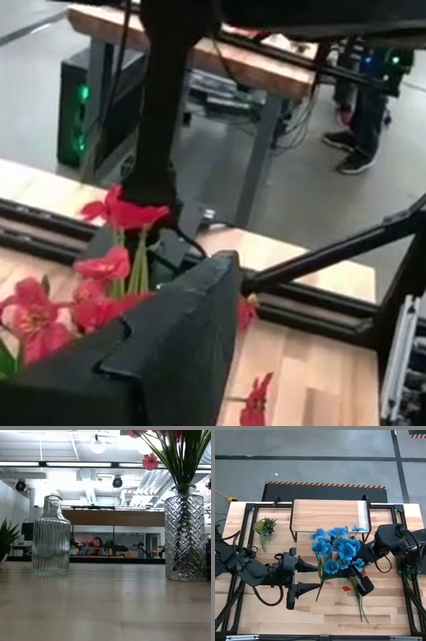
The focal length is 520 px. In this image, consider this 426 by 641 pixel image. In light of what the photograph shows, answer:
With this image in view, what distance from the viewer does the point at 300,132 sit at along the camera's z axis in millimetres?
3004

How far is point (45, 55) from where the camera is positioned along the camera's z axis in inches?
129.90

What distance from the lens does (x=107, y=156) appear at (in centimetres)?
218.3

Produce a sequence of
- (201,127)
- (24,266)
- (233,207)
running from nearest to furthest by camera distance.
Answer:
(24,266)
(233,207)
(201,127)

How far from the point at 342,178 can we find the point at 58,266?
2.215 meters

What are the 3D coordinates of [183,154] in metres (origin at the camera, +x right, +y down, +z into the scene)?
(-0.130, -0.282, 2.557)

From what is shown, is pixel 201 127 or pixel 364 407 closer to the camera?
pixel 364 407

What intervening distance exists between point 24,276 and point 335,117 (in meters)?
2.917

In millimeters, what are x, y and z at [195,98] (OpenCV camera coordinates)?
(-78, -603, 2772)

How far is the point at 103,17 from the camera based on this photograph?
5.280 feet

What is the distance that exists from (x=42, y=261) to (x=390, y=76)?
1326mm

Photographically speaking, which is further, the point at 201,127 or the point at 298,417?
the point at 201,127

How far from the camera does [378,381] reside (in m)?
0.663

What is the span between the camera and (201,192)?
2.328 m

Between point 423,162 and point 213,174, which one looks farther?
point 423,162

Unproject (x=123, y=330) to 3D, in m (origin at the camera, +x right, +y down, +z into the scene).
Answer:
(-0.012, 0.016, 0.076)

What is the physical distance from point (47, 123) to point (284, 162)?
1174mm

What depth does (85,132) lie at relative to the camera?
6.850ft

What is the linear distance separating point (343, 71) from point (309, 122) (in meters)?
1.578

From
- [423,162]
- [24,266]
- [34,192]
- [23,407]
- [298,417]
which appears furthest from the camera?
[423,162]

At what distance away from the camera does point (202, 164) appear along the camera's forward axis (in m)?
2.515

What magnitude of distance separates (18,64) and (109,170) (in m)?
1.273

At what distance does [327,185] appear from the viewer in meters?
2.657
